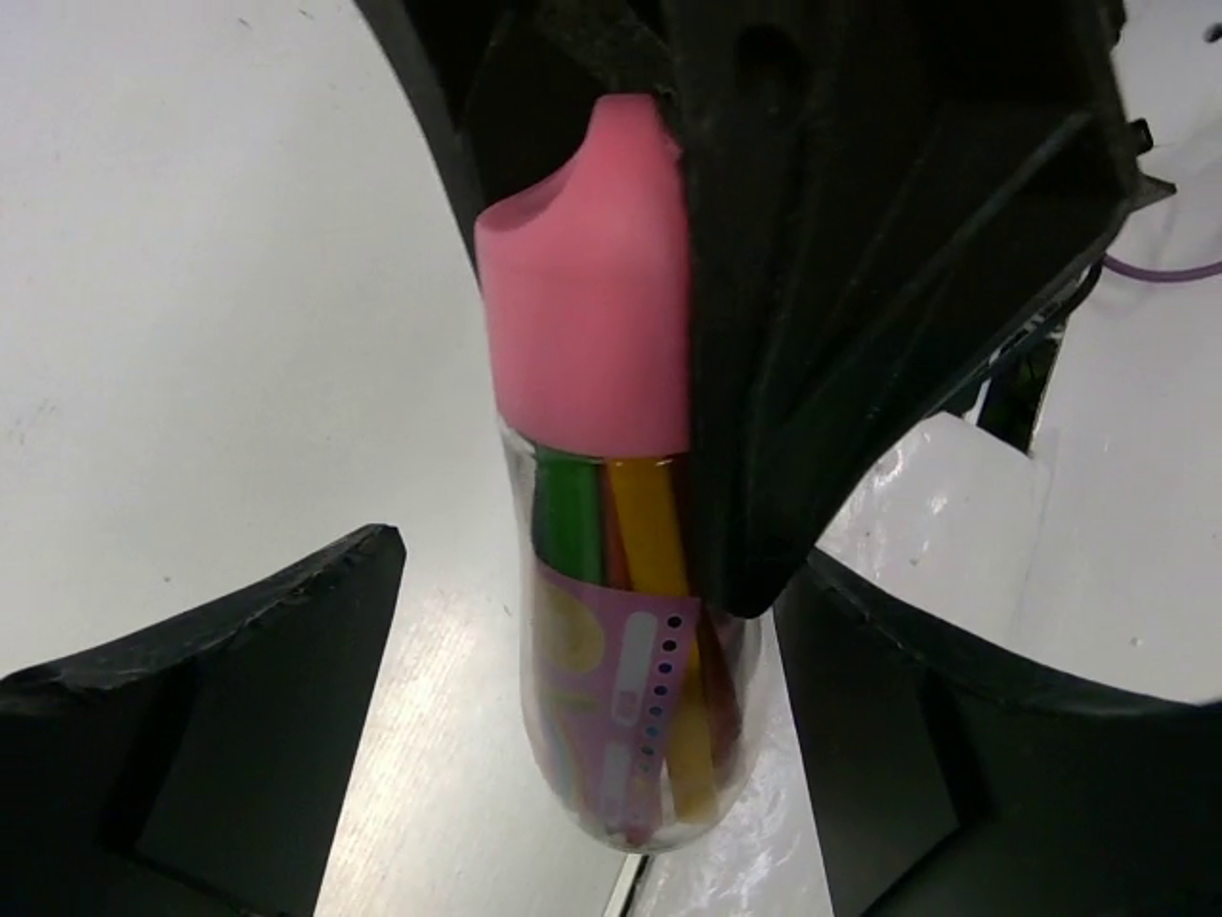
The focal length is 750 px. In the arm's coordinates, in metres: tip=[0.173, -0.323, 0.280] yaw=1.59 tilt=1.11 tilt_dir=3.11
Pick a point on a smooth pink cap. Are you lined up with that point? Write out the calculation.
Smooth pink cap: pixel (585, 308)
Where the gripper would land if lowered vertically: (580, 549)
Error right in the picture ≈ -0.003 m
Error up in the picture ≈ 0.024 m
Picture right, in the arm's axes = (cos(yaw), sin(yaw)) = (cos(1.59), sin(1.59)) = (-0.019, 1.000)
Picture up, in the arm's axes = (-sin(yaw), cos(yaw)) = (-1.000, -0.019)
Move = error right * picture right + error up * picture up = -0.003 * (-0.019, 1.000) + 0.024 * (-1.000, -0.019) = (-0.024, -0.003) m
Target = tip + move = (0.173, -0.323) + (-0.024, -0.003) = (0.149, -0.326) m
Length of the move = sqrt((-0.024)^2 + (-0.003)^2) = 0.024 m
Lined up (within 0.02 m)? 0.024 >= 0.02, so no
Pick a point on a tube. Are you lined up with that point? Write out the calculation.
Tube: pixel (615, 650)
Where the gripper would land if lowered vertically: (580, 549)
Error right in the picture ≈ 0.006 m
Error up in the picture ≈ -0.019 m
Picture right, in the arm's axes = (cos(yaw), sin(yaw)) = (cos(1.59), sin(1.59)) = (-0.019, 1.000)
Picture up, in the arm's axes = (-sin(yaw), cos(yaw)) = (-1.000, -0.019)
Move = error right * picture right + error up * picture up = 0.006 * (-0.019, 1.000) + (-0.019) * (-1.000, -0.019) = (0.019, 0.006) m
Target = tip + move = (0.173, -0.323) + (0.019, 0.006) = (0.192, -0.317) m
Length of the move = sqrt(0.019^2 + 0.006^2) = 0.01992 m
Lined up (within 0.02 m)? 0.01992 < 0.02, so yes
